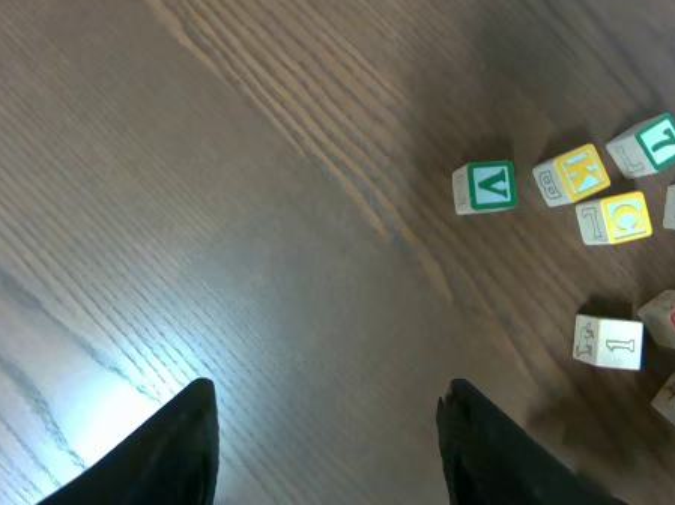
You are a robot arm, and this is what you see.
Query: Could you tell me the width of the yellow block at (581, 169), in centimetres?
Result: 2.9
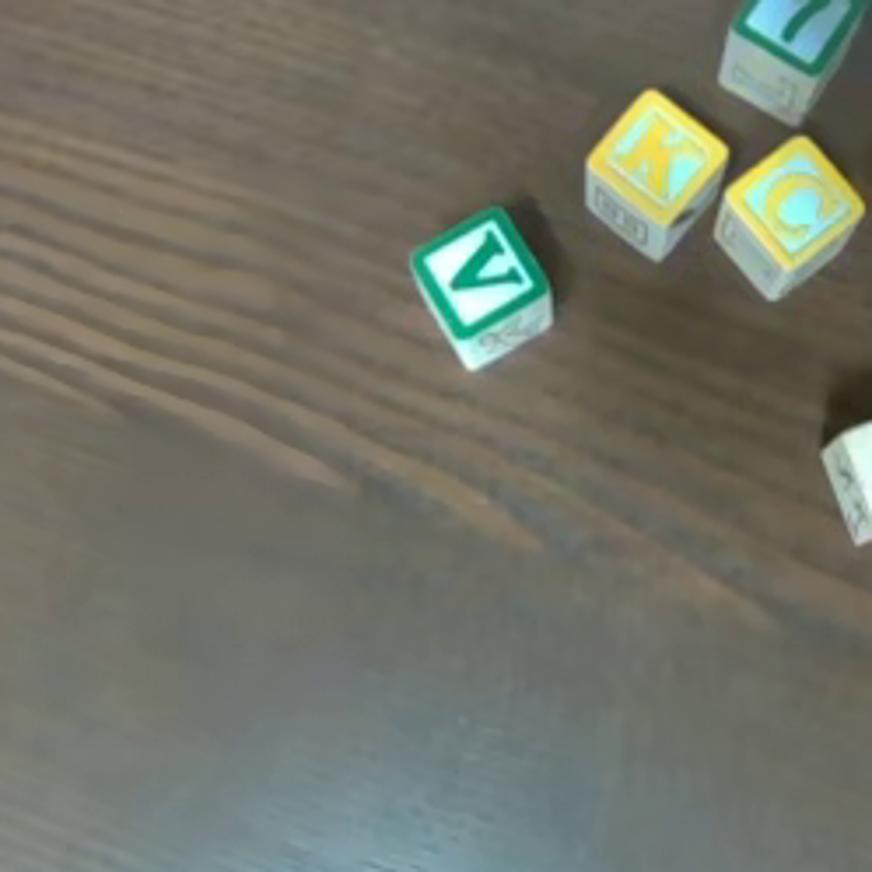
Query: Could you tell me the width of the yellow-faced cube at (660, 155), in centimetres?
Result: 3.4
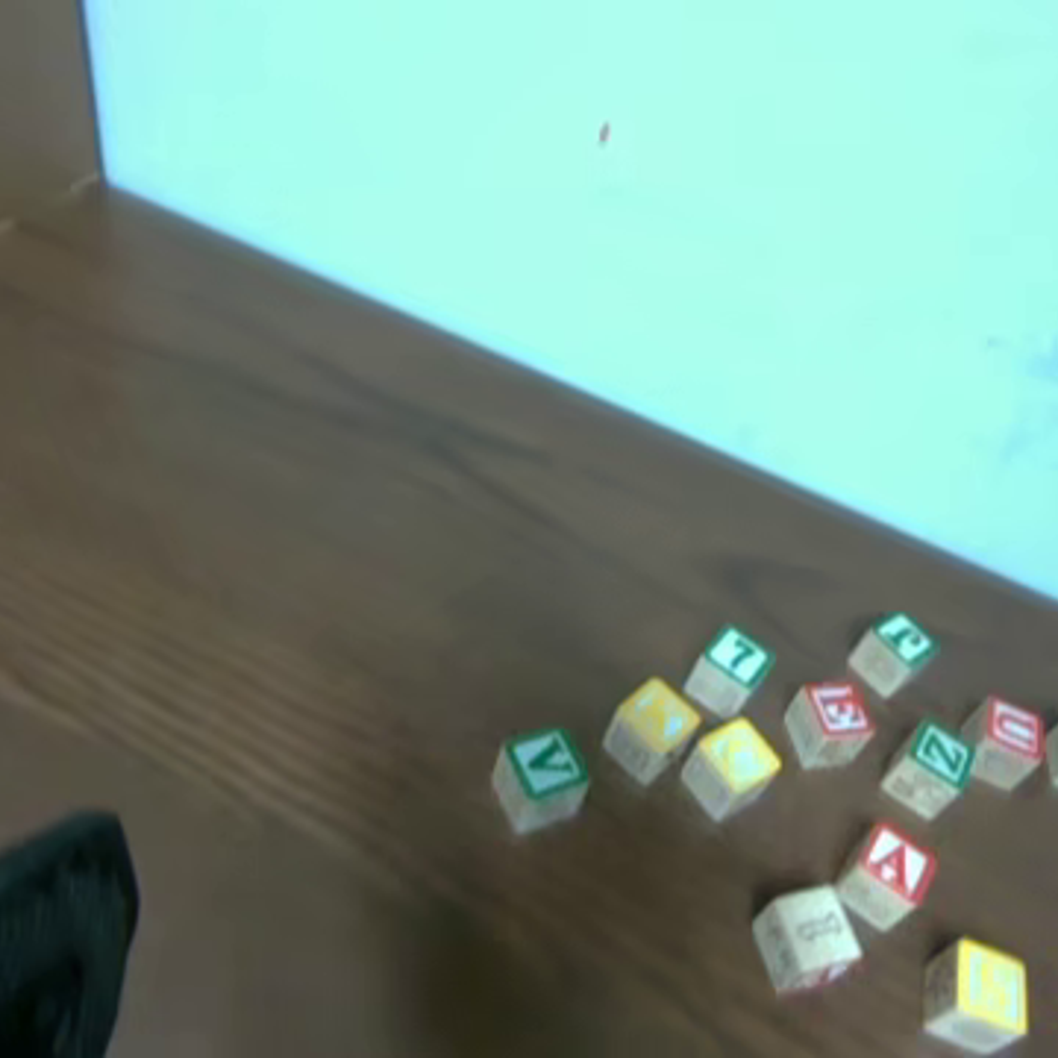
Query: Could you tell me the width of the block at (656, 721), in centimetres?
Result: 4.1
